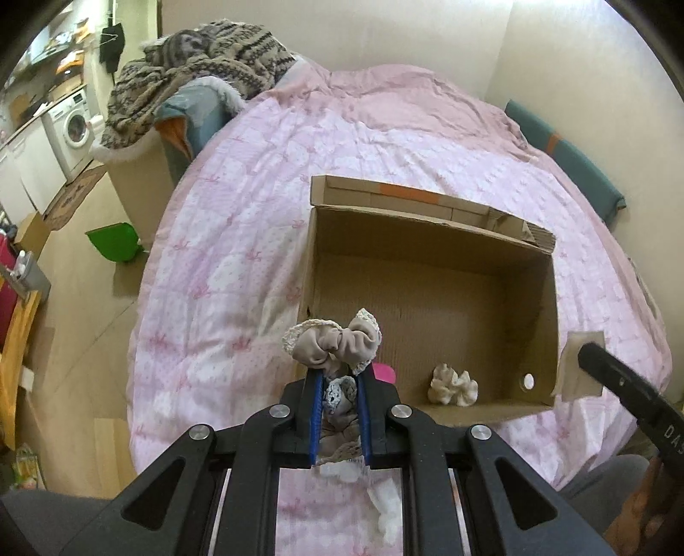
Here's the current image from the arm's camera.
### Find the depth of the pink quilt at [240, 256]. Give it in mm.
352 mm or so.

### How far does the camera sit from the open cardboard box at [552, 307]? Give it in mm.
Somewhere near 232 mm.

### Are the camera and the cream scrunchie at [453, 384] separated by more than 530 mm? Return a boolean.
false

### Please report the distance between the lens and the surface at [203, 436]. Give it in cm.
I'd say 6.4 cm.

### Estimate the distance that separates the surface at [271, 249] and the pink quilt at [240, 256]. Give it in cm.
Approximately 4.7 cm.

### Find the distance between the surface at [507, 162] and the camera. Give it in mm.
It's roughly 774 mm from the lens.

